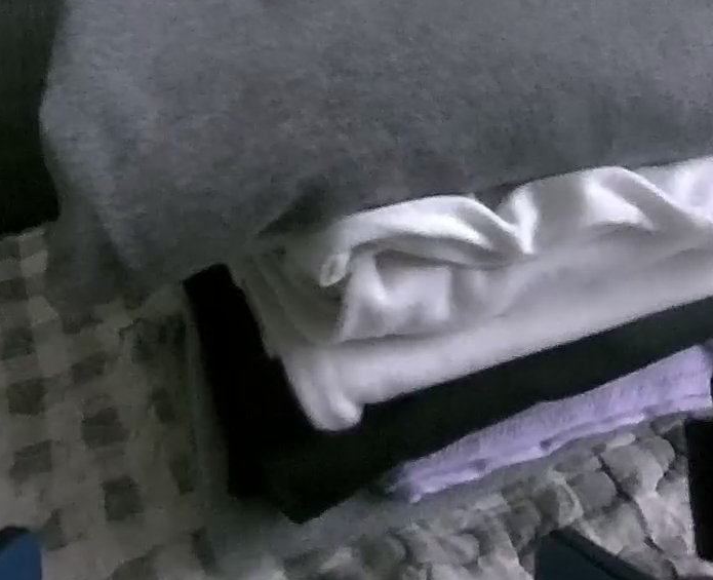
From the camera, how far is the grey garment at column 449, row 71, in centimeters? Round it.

approx. 18 centimeters

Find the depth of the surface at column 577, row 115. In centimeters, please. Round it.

approx. 18 centimeters

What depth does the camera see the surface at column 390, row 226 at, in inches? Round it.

approx. 7 inches

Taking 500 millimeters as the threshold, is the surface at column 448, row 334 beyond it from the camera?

nope

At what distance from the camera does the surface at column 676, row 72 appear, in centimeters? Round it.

approx. 18 centimeters

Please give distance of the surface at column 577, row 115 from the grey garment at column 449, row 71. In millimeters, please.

approx. 32 millimeters

